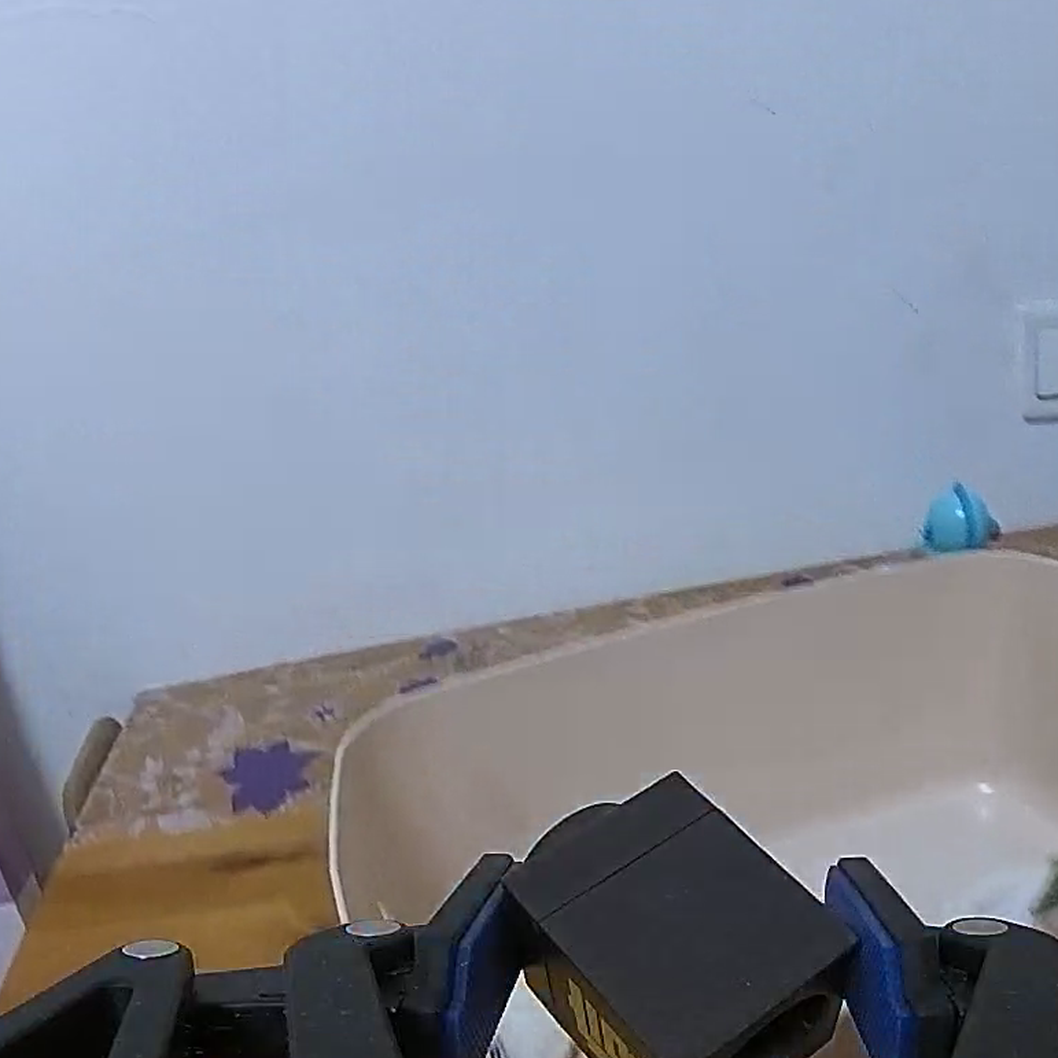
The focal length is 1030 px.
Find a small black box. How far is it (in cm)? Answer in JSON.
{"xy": [685, 961], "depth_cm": 12.2}
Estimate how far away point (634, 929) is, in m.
0.126
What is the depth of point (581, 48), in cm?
56.7
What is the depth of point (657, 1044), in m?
0.114
